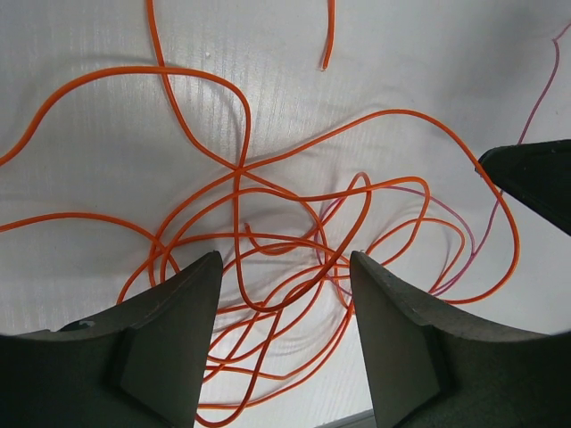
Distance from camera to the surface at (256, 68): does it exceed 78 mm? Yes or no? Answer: yes
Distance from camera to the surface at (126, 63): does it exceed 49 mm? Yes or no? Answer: yes
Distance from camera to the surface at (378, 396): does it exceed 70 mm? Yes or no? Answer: yes
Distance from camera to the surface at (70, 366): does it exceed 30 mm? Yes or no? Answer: yes
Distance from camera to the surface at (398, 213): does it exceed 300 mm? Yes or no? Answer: no
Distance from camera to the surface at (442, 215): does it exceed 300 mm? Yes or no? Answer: no
